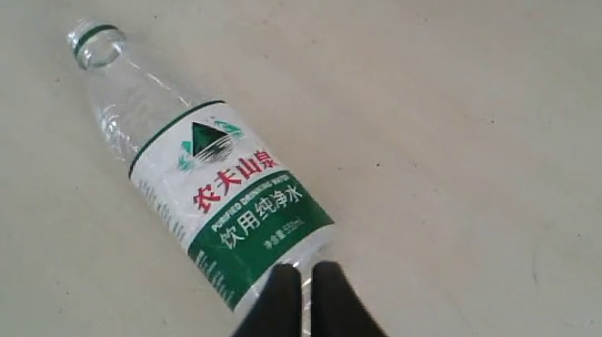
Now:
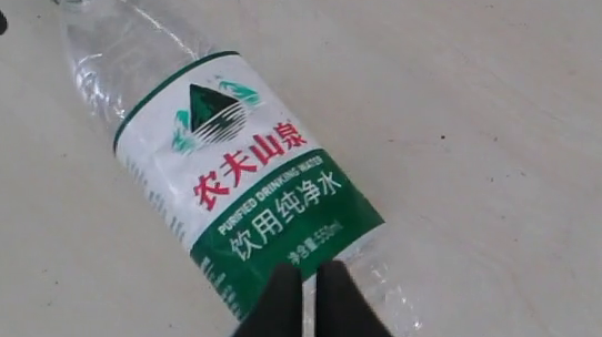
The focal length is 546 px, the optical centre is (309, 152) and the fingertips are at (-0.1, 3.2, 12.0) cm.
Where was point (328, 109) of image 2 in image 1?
[292, 144]
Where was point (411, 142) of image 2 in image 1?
[354, 169]
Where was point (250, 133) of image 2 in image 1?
[236, 157]
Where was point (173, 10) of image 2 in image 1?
[173, 72]
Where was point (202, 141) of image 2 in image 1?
[201, 162]
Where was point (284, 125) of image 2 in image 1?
[261, 152]
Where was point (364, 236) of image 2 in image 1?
[319, 230]
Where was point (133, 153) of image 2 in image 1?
[146, 175]
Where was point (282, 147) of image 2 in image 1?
[260, 167]
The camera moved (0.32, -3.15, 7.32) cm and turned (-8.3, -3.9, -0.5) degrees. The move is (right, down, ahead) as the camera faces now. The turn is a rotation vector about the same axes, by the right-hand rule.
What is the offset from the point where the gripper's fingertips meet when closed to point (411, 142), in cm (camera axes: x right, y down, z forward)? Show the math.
In image 1: (354, 169)
Lens distortion: small
Without the rotation = (354, 169) rotated by (8.3, 3.9, 0.5) degrees = (392, 90)
Shift in y = 90 − 142 = -52 px
Pixels from centre = 90 − 152 = -62 px
Depth = (focal length × move down − pixels from centre × move ahead) / shift = (546 × (-3.15) − (-62) × 7.32) / (-52) = (-1719.9 − (-453.84)) / (-52) = -1266.06 / (-52) = 24.3 cm
Right of the camera = (x − centre x) × depth / focal length = (411 − 309) × 24.3 / 546 = 4.5 cm
Down from the camera = (y − centre y) × depth / focal length = (142 − 152) × 24.3 / 546 = -0.4 cm
From the fingertips = (right, down, depth) − fingertips = (4.5, -0.4, 24.3) − (-0.1, 3.2, 12.0) = (4.6, -3.6, 12.3) cm
Between the fingers? no
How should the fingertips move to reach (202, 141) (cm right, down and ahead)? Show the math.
In image 1: (201, 162)
Lens distortion: small
Without the rotation = (201, 162) rotated by (8.3, 3.9, 0.5) degrees = (239, 82)
Shift in y = 82 − 141 = -59 px
Pixels from centre = 82 − 152 = -70 px
Depth = (focal length × move down − pixels from centre × move ahead) / shift = (546 × (-3.15) − (-70) × 7.32) / (-59) = (-1719.9 − (-512.4)) / (-59) = -1207.5 / (-59) = 20.5 cm
Right of the camera = (x − centre x) × depth / focal length = (202 − 309) × 20.5 / 546 = -4.0 cm
Down from the camera = (y − centre y) × depth / focal length = (141 − 152) × 20.5 / 546 = -0.4 cm
From the fingertips = (right, down, depth) − fingertips = (-4.0, -0.4, 20.5) − (-0.1, 3.2, 12.0) = (-3.9, -3.6, 8.5) cm
Between the fingers? no
